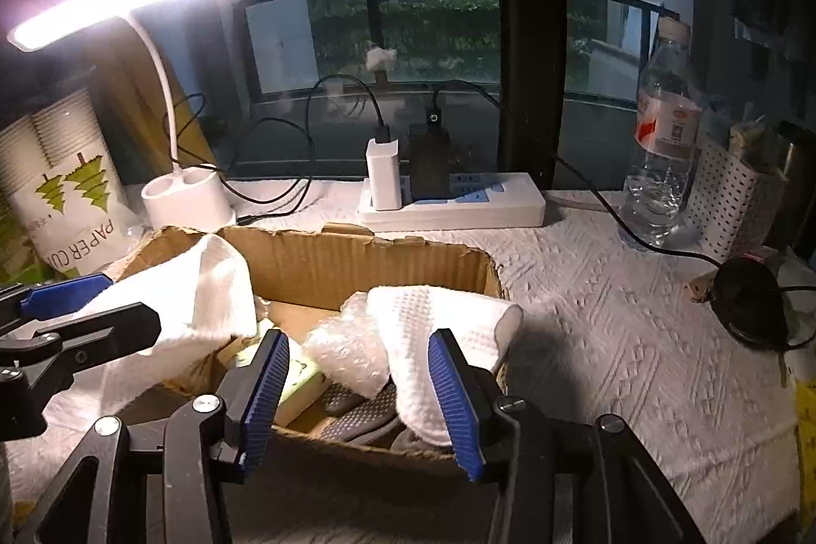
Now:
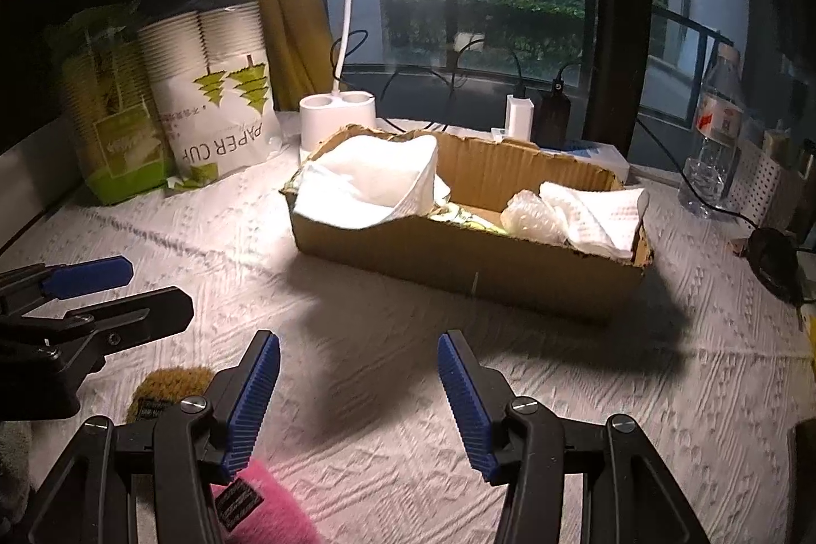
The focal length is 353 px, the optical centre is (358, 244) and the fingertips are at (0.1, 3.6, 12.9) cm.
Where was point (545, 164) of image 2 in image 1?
[384, 254]
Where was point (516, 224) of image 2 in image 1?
[318, 364]
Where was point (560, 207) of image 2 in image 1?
[388, 330]
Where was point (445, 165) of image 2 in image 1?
[262, 267]
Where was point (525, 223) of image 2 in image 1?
[326, 365]
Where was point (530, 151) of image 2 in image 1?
[360, 239]
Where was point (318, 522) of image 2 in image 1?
out of view
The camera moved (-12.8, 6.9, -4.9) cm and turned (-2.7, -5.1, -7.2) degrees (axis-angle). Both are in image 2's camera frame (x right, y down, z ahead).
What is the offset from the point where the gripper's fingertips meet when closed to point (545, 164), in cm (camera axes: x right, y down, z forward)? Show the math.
Same point in image 1: (384, 254)
Lens distortion: too large to triangulate
Estimated depth ≈ 27.5 cm
Right of the camera ≈ 16.5 cm
Down from the camera ≈ -7.0 cm
Offset = (right, down, depth) − fingertips = (16.5, -7.0, 27.5) − (0.1, 3.6, 12.9) = (16.4, -10.6, 14.6) cm
Would closing now pinch that exact spot? no
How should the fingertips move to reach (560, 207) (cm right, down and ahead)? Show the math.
Same point in image 1: (388, 330)
Lens distortion: too large to triangulate
Estimated depth ≈ 23.7 cm
Right of the camera ≈ 15.5 cm
Down from the camera ≈ -2.8 cm
Offset = (right, down, depth) − fingertips = (15.5, -2.8, 23.7) − (0.1, 3.6, 12.9) = (15.4, -6.4, 10.8) cm
Would closing now pinch that exact spot? no
